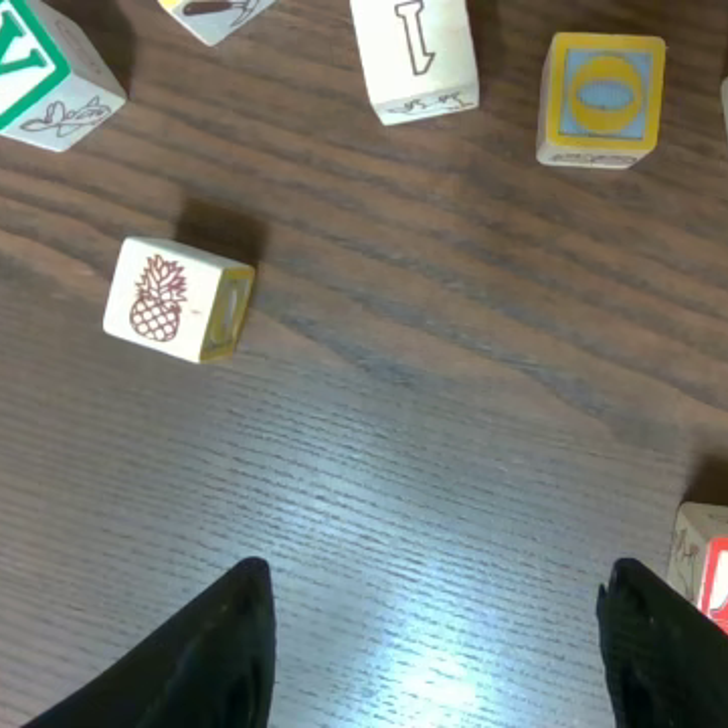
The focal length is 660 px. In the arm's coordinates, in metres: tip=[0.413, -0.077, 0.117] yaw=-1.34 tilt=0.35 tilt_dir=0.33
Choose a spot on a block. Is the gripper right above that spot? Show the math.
Block: at (33, 77)
Where the gripper would land: (442, 425)
Gap right in the picture ≈ -0.114 m
Gap up in the picture ≈ 0.103 m
Picture right, in the arm's axes = (cos(yaw), sin(yaw)) = (cos(-1.34), sin(-1.34)) = (0.229, -0.973)
Picture up, in the arm's axes = (-sin(yaw), cos(yaw)) = (0.973, 0.229)
Move = gap right * picture right + gap up * picture up = -0.114 * (0.229, -0.973) + 0.103 * (0.973, 0.229) = (0.074, 0.135) m
New position = tip + move = (0.413, -0.077) + (0.074, 0.135) = (0.487, 0.058) m
Length of the move = sqrt(0.074^2 + 0.135^2) = 0.154 m
Lined up (within 0.02 m)? 0.154 >= 0.02, so no
